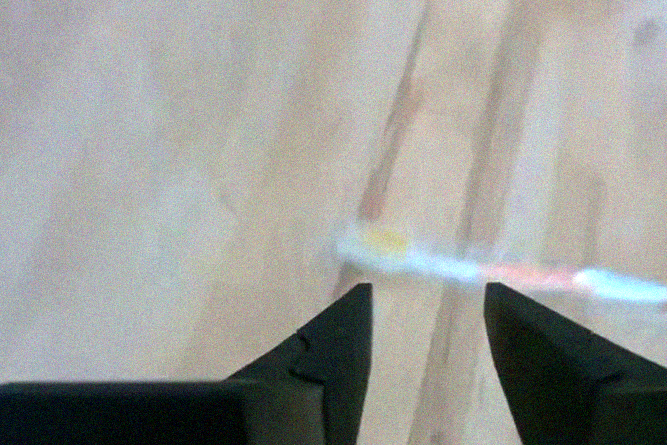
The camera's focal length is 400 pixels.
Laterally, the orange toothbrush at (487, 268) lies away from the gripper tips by 3.8cm to the right.
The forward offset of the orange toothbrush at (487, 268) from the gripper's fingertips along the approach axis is 8.4cm.
